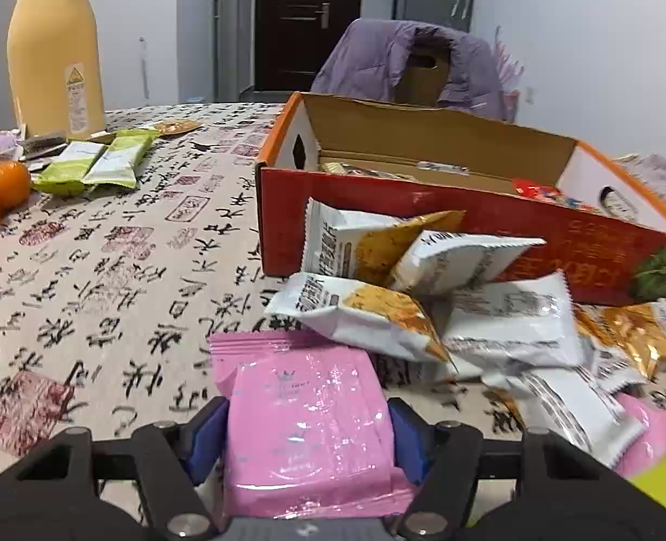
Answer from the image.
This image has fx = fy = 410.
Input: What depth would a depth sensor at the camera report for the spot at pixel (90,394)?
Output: Around 6.3 inches
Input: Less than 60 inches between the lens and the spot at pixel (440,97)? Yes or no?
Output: Yes
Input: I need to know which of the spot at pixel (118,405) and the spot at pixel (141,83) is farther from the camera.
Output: The spot at pixel (141,83)
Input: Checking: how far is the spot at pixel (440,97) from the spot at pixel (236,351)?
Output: Around 45.5 inches
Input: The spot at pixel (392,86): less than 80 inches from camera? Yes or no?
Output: Yes
